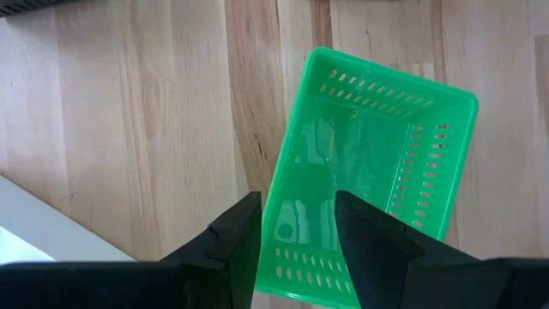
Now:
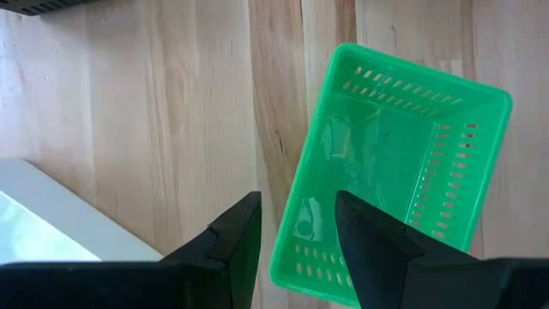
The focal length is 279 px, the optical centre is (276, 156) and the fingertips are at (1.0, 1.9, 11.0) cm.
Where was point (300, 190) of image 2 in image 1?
[280, 192]
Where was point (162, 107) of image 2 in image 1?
[138, 112]
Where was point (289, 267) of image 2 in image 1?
[269, 270]
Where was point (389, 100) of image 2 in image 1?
[364, 103]
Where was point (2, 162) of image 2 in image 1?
out of view
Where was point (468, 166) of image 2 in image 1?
[441, 166]
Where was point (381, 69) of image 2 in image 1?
[355, 73]
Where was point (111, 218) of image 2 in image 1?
[86, 227]
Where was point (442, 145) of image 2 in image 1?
[416, 146]
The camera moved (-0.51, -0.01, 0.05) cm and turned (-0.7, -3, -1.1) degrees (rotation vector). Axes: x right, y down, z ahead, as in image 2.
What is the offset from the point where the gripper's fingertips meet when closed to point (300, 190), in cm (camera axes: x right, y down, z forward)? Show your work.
Match in image 1: (280, 192)
Lens distortion: small
With the camera's turn undone = (280, 192) rotated by (0.7, 3, 1.1) degrees = (294, 189)
Parallax in x = 294 - 300 = -6 px, too small to triangulate
Depth ≈ 16.6 cm
Right of the camera = (x - centre x) × depth / focal length = (300 - 276) × 16.6 / 279 = 1.4 cm
Down from the camera = (y - centre y) × depth / focal length = (190 - 156) × 16.6 / 279 = 2.0 cm
From the fingertips = (right, down, depth) - fingertips = (1.4, 2.0, 16.6) - (1.0, 1.9, 11.0) = (0.4, 0.1, 5.6) cm
Between the fingers? no
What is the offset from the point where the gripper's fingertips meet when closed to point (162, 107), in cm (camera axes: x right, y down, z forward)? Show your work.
Match in image 1: (138, 112)
Lens distortion: small
With the camera's turn undone = (138, 112) rotated by (0.7, 3, 1.1) degrees = (156, 107)
Parallax in x = 156 - 162 = -6 px, too small to triangulate
Depth ≈ 22.6 cm
Right of the camera = (x - centre x) × depth / focal length = (162 - 276) × 22.6 / 279 = -9.2 cm
Down from the camera = (y - centre y) × depth / focal length = (107 - 156) × 22.6 / 279 = -4.0 cm
From the fingertips = (right, down, depth) - fingertips = (-9.2, -4.0, 22.6) - (1.0, 1.9, 11.0) = (-10.2, -5.9, 11.6) cm
Between the fingers? no
